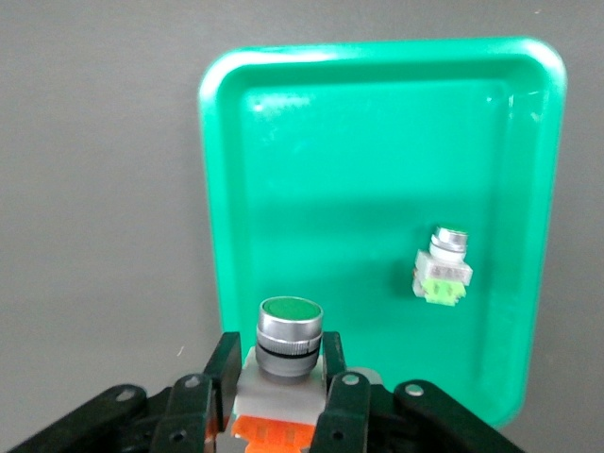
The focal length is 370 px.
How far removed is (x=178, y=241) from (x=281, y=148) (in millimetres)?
124

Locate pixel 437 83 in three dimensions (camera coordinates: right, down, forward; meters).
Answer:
(0.105, -0.117, 0.289)

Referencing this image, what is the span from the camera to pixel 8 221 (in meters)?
0.33

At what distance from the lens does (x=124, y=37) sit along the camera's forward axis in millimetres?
285

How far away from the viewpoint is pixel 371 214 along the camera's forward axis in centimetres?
31.8

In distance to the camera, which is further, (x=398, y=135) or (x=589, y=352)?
(x=589, y=352)

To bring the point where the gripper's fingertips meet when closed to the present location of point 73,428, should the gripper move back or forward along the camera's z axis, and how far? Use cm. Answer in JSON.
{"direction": "back", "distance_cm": 6.9}

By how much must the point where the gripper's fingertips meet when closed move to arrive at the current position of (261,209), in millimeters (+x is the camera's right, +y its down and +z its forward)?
(-27, -81, 153)

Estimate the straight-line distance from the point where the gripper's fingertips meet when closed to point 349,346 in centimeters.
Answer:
20.2

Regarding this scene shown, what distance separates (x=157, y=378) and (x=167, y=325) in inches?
2.49

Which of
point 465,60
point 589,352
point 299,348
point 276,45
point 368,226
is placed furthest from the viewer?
point 589,352

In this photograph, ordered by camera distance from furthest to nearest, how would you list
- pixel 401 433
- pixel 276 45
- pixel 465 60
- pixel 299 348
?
pixel 276 45, pixel 465 60, pixel 299 348, pixel 401 433

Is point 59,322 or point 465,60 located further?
point 59,322

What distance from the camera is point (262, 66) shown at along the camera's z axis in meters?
0.27

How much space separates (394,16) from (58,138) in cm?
29.2

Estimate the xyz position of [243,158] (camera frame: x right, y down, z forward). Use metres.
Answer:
(-0.051, -0.061, 0.306)

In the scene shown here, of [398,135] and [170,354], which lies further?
[170,354]

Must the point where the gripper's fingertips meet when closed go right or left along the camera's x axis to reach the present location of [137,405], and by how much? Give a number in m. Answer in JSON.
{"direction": "left", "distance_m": 0.039}

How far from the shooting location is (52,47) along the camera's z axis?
28.7 centimetres

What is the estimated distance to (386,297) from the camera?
0.34 metres

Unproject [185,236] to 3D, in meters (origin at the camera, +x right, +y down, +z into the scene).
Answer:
(-0.107, 0.005, 0.326)

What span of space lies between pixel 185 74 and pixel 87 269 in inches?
7.79

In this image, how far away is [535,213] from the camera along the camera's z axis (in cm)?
28.5

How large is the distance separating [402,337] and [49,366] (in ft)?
1.15

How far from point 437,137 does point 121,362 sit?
36.4 centimetres

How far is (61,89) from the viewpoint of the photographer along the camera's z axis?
29.5 centimetres

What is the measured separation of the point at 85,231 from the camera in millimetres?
327
